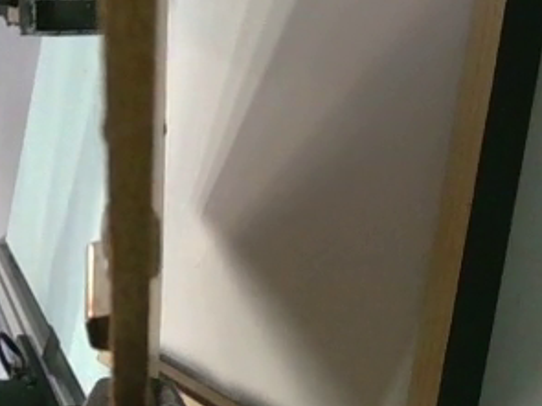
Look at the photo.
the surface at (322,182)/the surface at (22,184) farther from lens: The surface at (22,184).
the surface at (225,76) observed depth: 49.2 centimetres.
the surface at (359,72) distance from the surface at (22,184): 58.6 centimetres.
